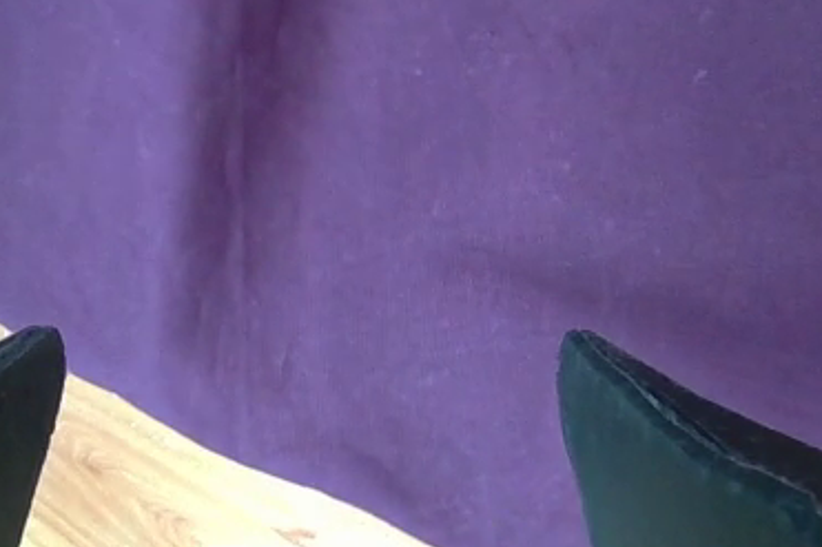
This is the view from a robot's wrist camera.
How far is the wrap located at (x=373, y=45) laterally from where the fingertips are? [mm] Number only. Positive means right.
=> 15
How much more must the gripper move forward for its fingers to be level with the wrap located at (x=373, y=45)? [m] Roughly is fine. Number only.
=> 0.13
